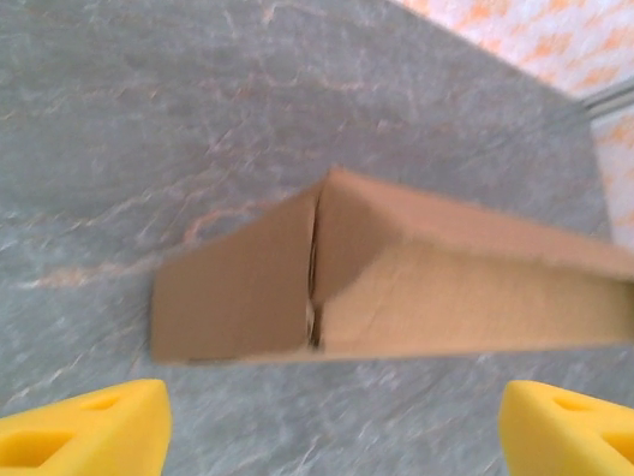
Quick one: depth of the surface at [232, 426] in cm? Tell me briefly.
The scene depth at the surface at [232, 426] is 29.9 cm.
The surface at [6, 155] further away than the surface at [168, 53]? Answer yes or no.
No
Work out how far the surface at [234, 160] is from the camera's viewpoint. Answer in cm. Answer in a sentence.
Measured from the camera, the surface at [234, 160] is 34.0 cm away.
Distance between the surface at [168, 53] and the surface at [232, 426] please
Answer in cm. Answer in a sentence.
From the surface at [168, 53] to the surface at [232, 426] it is 25.2 cm.
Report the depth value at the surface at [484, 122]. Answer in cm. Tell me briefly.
The depth of the surface at [484, 122] is 54.8 cm.
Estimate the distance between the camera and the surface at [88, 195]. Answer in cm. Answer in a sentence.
Judging by eye, the surface at [88, 195] is 27.7 cm from the camera.
